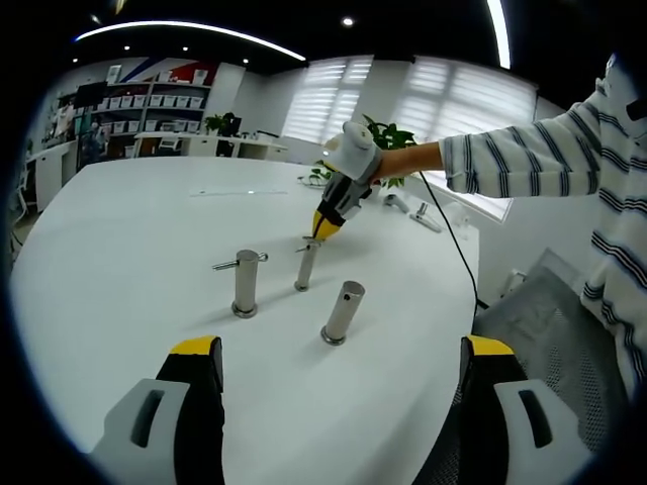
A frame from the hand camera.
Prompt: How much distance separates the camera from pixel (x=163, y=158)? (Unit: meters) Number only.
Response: 0.635

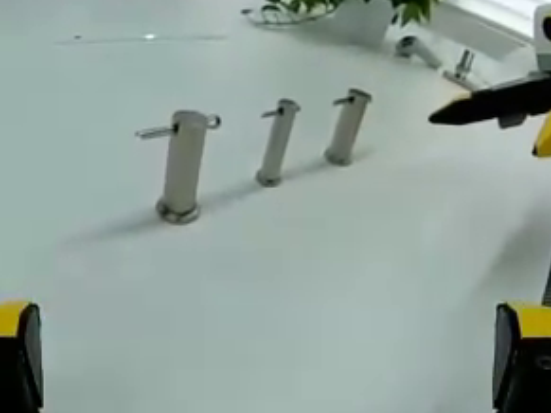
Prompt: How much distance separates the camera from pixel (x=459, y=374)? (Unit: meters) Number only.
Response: 0.189

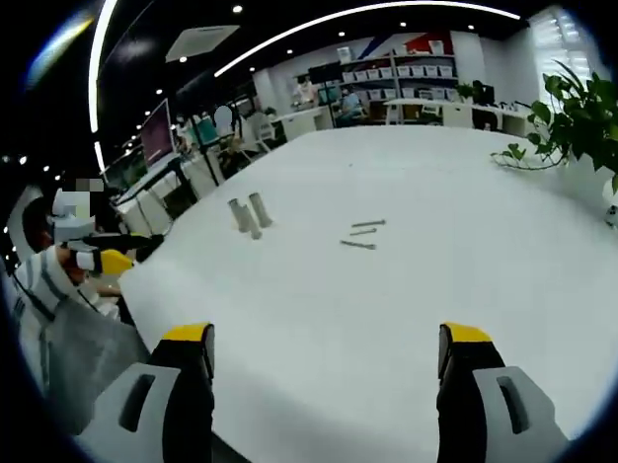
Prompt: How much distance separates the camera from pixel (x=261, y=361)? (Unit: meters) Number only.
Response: 0.200

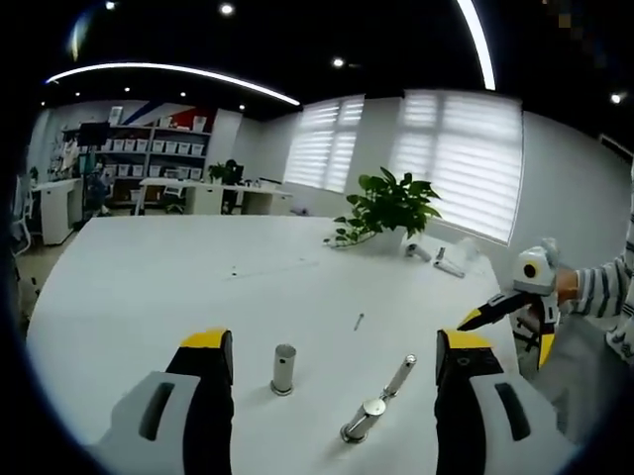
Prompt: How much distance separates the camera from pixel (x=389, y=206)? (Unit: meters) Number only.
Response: 0.811

